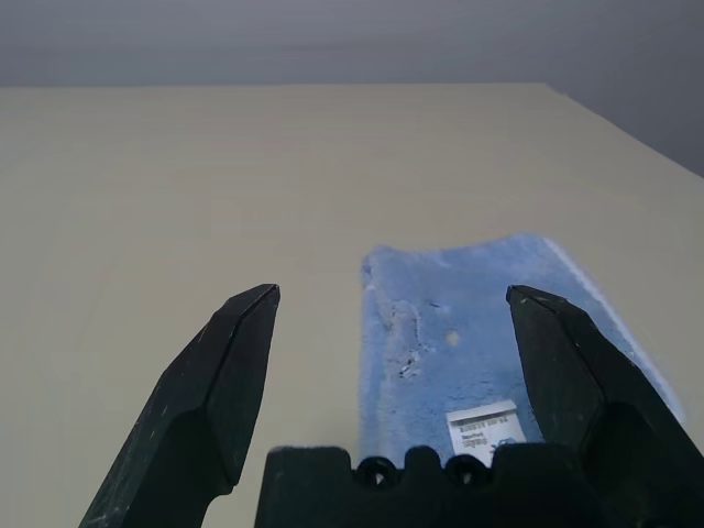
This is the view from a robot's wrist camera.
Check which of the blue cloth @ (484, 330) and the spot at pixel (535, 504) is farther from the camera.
blue cloth @ (484, 330)
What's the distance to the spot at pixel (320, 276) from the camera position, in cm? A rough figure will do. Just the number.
30
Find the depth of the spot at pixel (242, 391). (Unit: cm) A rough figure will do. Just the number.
10
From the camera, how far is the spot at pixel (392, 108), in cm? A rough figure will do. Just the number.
73
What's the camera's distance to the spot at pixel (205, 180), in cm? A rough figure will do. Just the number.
46
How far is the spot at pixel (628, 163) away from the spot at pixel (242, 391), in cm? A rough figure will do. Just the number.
53
